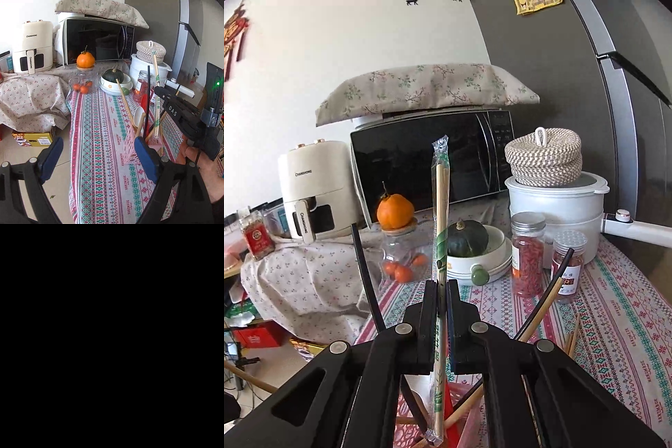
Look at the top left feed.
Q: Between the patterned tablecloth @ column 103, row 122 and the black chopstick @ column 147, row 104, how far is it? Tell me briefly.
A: 18.6 cm
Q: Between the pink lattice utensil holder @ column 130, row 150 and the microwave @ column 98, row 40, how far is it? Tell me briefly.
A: 53.9 cm
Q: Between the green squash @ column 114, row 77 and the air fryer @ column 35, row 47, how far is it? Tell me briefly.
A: 41.6 cm
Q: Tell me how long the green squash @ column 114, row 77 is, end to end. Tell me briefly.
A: I'd say 10.2 cm.
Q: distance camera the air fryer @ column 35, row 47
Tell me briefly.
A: Close to 38.6 cm.
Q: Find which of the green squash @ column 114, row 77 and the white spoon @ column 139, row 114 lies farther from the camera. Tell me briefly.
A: The green squash is deeper.
